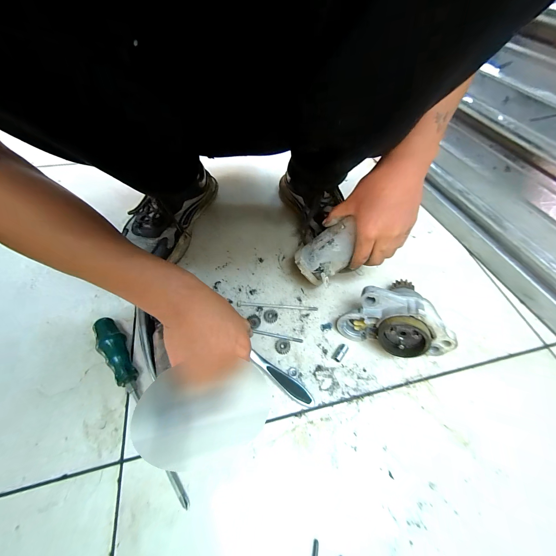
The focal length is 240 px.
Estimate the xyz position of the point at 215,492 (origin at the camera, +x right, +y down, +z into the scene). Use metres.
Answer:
(-0.068, 0.232, 0.256)

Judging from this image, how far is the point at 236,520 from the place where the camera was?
24.6 centimetres

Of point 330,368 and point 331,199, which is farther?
point 331,199

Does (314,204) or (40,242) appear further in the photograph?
(314,204)

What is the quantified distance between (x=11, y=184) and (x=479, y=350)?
23.26 inches

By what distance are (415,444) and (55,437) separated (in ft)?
1.38

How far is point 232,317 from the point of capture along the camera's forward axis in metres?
0.27

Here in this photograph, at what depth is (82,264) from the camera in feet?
0.71

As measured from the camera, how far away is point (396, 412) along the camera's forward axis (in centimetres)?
30.6

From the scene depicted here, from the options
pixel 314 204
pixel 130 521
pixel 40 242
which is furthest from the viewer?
pixel 314 204

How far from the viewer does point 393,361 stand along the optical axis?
1.125 feet

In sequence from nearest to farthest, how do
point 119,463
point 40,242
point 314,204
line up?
point 40,242 → point 119,463 → point 314,204

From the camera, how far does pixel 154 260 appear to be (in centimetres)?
24.2

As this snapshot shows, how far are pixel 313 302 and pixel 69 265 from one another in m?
0.31

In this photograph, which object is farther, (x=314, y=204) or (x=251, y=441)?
(x=314, y=204)

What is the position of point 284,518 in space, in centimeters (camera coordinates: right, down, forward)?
(0.7, 25.4, 24.9)

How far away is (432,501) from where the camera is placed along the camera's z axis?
0.851 feet

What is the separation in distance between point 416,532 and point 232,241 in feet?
1.51

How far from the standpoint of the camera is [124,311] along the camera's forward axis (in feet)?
1.22

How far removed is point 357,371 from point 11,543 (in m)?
0.40

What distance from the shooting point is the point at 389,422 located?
300 millimetres

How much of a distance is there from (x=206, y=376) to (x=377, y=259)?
25.5 centimetres

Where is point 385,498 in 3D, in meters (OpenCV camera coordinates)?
(0.119, 0.243, 0.260)
